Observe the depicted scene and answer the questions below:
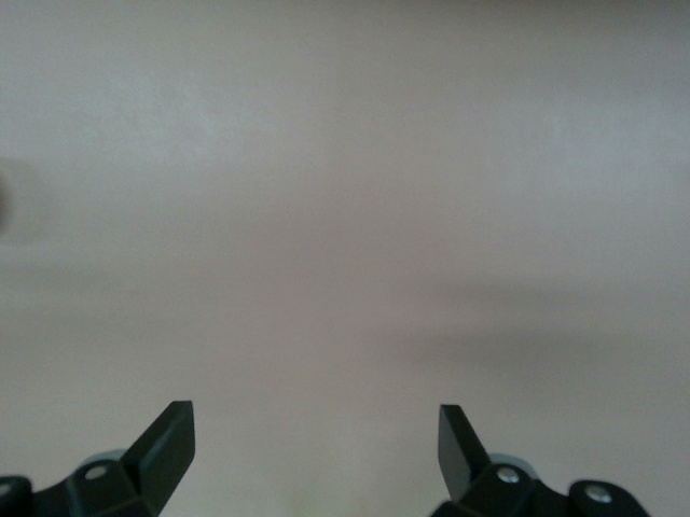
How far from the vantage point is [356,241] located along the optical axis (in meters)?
0.574

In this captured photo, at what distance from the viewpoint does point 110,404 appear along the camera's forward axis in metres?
0.621

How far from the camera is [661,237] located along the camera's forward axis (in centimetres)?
57.2

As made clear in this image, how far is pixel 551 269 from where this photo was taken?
0.580 meters

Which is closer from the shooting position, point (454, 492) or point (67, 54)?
point (454, 492)

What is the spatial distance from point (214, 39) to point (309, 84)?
5.28 inches

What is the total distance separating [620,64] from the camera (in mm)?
533

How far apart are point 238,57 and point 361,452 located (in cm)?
58.6

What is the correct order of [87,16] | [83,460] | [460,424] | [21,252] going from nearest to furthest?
[460,424] → [87,16] → [21,252] → [83,460]

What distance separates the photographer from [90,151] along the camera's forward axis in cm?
55.5

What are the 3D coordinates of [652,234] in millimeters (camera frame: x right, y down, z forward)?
(422, -36, 571)

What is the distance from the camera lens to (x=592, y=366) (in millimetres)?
605

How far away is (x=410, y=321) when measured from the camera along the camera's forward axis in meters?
0.594

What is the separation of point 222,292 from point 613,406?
1.969 ft

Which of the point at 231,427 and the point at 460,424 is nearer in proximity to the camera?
the point at 460,424

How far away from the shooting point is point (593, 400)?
2.016 feet

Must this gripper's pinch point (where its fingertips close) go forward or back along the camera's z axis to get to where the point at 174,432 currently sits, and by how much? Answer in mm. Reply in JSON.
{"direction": "back", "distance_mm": 31}

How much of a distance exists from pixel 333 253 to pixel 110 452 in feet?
1.518

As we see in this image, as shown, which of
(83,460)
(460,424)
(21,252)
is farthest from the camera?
(83,460)

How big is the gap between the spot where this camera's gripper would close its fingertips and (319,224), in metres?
0.421

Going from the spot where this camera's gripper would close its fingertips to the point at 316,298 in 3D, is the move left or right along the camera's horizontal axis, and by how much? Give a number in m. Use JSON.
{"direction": "left", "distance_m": 0.033}

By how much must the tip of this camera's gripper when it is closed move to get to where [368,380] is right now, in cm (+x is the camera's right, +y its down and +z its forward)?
(4.1, 11.7, 44.7)

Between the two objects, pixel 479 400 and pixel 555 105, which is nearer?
pixel 555 105

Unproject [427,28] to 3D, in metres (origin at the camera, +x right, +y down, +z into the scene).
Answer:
(0.101, -0.295, 0.526)

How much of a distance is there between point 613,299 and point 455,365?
243mm

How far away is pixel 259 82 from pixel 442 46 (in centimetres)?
24.0

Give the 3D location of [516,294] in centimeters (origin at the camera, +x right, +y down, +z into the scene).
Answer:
(23.9, 4.9, 58.7)
